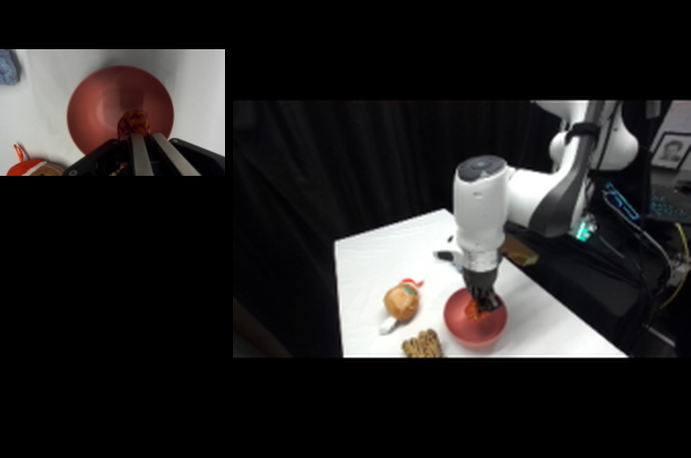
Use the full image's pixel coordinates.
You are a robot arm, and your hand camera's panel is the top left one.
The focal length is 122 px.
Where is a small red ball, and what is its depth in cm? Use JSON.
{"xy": [132, 121], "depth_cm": 13.9}
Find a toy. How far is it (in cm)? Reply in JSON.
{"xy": [35, 167], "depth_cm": 24.8}
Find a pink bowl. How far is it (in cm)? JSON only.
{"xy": [108, 103], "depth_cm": 23.7}
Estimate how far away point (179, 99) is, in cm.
24.3
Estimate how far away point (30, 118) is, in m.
0.258
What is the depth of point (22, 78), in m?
0.237
